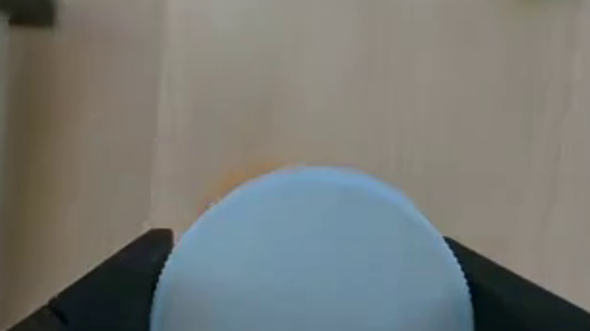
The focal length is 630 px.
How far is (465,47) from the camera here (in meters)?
0.217

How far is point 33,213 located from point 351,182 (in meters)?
0.158

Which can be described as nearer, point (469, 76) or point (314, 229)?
point (314, 229)

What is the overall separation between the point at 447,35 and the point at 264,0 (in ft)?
0.209

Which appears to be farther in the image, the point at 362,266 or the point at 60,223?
the point at 60,223

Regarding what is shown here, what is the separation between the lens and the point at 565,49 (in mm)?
220

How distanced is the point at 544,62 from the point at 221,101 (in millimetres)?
111

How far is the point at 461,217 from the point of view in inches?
8.75

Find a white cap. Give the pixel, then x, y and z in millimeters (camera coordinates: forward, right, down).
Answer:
(314, 326), at (83, 2, 21)

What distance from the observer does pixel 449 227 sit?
0.729 feet

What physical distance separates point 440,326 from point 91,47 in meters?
0.162

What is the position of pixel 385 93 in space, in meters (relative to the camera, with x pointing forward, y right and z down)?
(0.216, 0.031, -0.024)

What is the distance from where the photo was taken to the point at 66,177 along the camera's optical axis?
20.9cm

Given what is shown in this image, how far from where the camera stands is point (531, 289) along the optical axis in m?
0.084

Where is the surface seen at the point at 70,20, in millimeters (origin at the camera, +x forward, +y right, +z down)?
(205, -76, -49)

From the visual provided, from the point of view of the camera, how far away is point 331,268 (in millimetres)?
84

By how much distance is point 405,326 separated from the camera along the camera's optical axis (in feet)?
0.276
